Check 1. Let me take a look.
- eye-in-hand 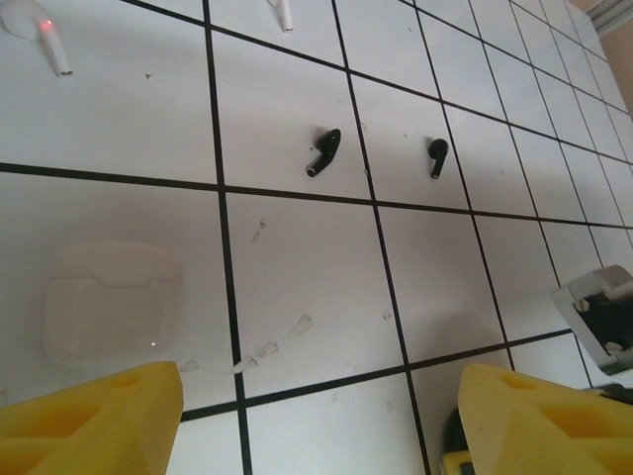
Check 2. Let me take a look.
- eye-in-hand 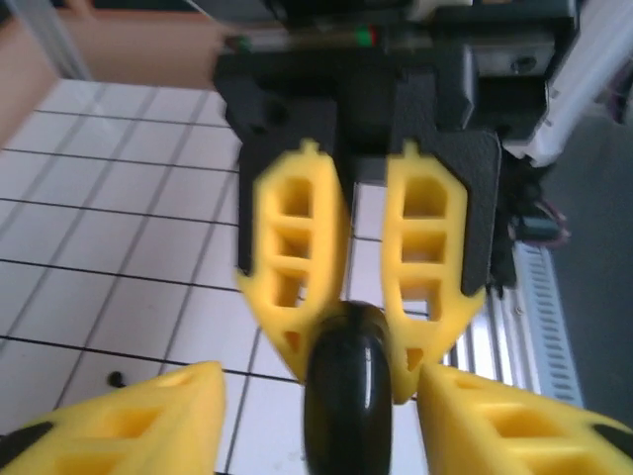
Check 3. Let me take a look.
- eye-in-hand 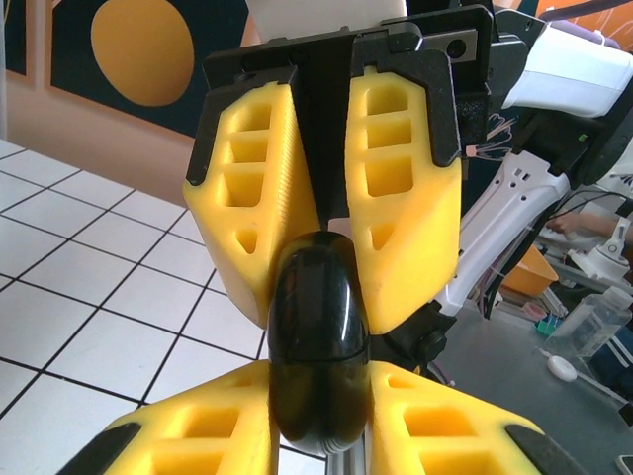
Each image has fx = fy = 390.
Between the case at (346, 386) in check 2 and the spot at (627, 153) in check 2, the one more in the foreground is the case at (346, 386) in check 2.
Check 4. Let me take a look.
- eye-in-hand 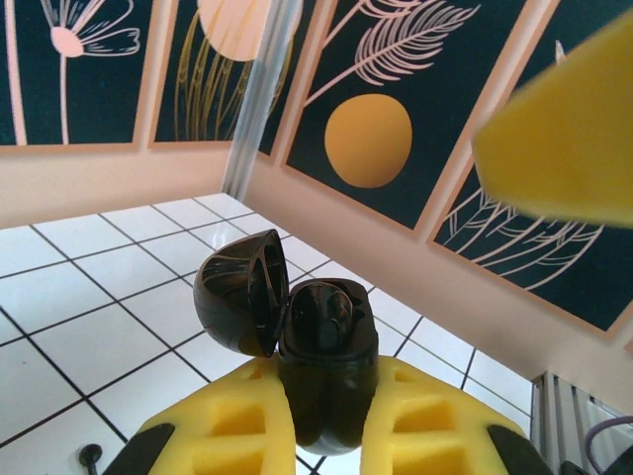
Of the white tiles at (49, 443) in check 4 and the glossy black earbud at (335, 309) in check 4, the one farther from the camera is the white tiles.
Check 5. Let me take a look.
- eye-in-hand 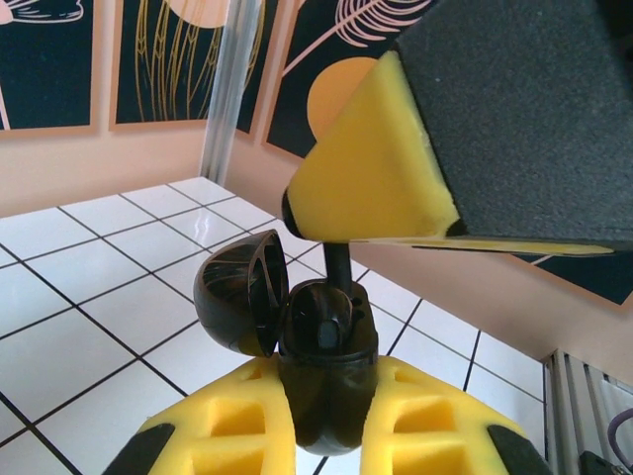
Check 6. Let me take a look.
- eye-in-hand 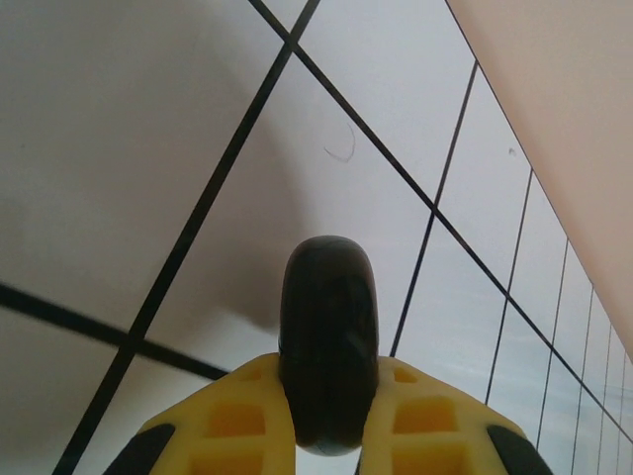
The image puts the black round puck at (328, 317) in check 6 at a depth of 0.071 m.
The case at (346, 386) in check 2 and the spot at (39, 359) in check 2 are 0.508 m apart.
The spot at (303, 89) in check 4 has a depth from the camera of 0.791 m.
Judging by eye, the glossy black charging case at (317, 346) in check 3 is 0.070 m from the camera.
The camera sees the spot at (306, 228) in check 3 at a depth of 0.111 m.
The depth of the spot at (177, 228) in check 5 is 0.613 m.
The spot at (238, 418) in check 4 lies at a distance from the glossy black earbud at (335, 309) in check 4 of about 0.026 m.
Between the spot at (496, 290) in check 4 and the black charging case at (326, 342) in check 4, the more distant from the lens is the spot at (496, 290) in check 4.
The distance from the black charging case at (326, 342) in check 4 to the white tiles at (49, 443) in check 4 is 0.355 m.
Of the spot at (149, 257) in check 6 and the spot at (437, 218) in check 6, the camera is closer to the spot at (149, 257) in check 6.
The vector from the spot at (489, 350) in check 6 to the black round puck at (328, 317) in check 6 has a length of 0.189 m.
